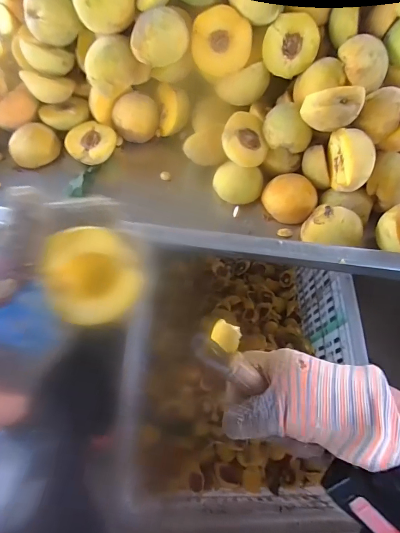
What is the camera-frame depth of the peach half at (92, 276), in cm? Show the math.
Edges: (39, 277), (146, 278)
Real span across the line of sight ≈ 7.7 cm
Apparent span = √((146 - 39)² + (278 - 277)²) = 107 px
Focal length ≈ 340 px
Distance = focal length · real span / apparent span = 340 · 7.7 / 107 = 24.5 cm
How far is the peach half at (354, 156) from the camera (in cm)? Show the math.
Edges: (350, 128), (350, 192)
Real span across the line of sight ≈ 7.5 cm
Apparent span = 192 - 128 = 64 px
Distance = focal length · real span / apparent span = 340 · 7.5 / 64 = 39.8 cm
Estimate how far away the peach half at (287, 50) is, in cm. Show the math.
Edges: (291, 12), (291, 79)
Real span across the line of sight ≈ 8.3 cm
Apparent span = 79 - 12 = 67 px
Distance = focal length · real span / apparent span = 340 · 8.3 / 67 = 42.1 cm
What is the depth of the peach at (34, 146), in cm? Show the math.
Edges: (7, 146), (61, 146)
Real span across the line of sight ≈ 7.5 cm
Apparent span = 61 - 7 = 54 px
Distance = focal length · real span / apparent span = 340 · 7.5 / 54 = 47.2 cm
